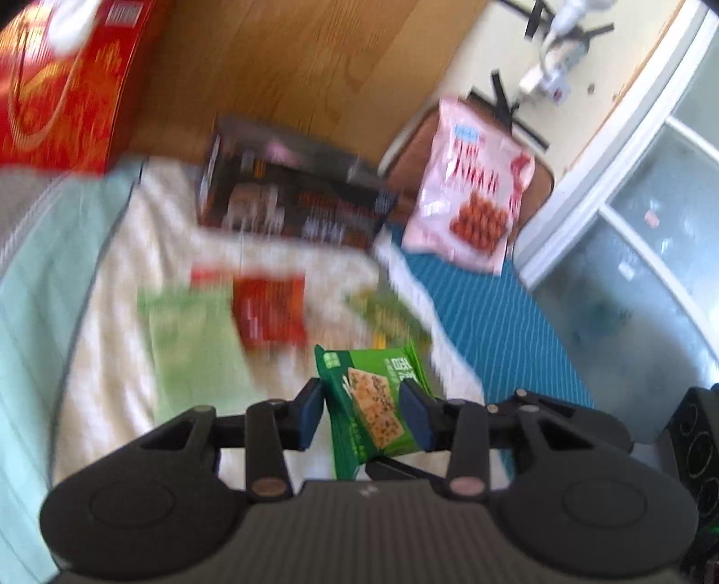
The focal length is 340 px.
> Which one is more in the foreground, the spot at pixel (489, 396) or the spot at pixel (127, 363)?
Between the spot at pixel (489, 396) and the spot at pixel (127, 363), the one that comes first in depth is the spot at pixel (127, 363).
> Length of the straight line joining the spot at pixel (285, 257) and the spot at pixel (236, 108)? (Unit: inches)
The direct distance between the spot at pixel (285, 257) and the spot at pixel (236, 108) works out to 9.0 in.
> Distance from camera: which is greater, the spot at pixel (299, 121) or the spot at pixel (304, 335)?
In terms of distance to the camera, between the spot at pixel (299, 121) and the spot at pixel (304, 335) the larger belongs to the spot at pixel (299, 121).
> Can you estimate how far the spot at pixel (304, 335) is from the spot at pixel (299, 121)? (Unit: inches)
The distance of the spot at pixel (299, 121) from the spot at pixel (304, 335) is about 12.6 in.
> What's farther from the viewpoint: the spot at pixel (199, 413) or the spot at pixel (285, 257)?
Between the spot at pixel (199, 413) and the spot at pixel (285, 257), the object deeper in the scene is the spot at pixel (285, 257).
> What distance is the spot at pixel (236, 108) from the camera at? (Unit: inches)
Measured from the camera, the spot at pixel (236, 108) is 13.6 in away.
